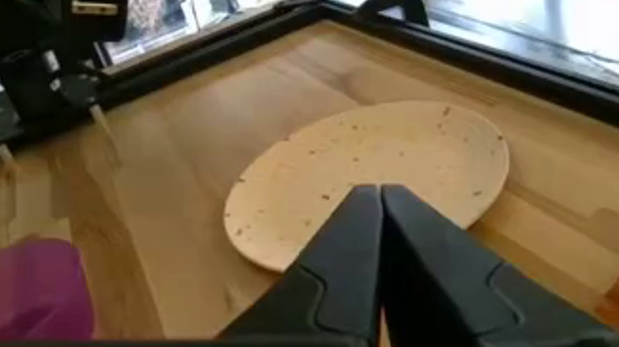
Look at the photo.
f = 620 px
[INFO] fingertips to the round white plate @ (418, 143) along approach axis: 350 millimetres.
[INFO] the round white plate @ (418, 143) sideways distance from gripper: Right 64 millimetres.
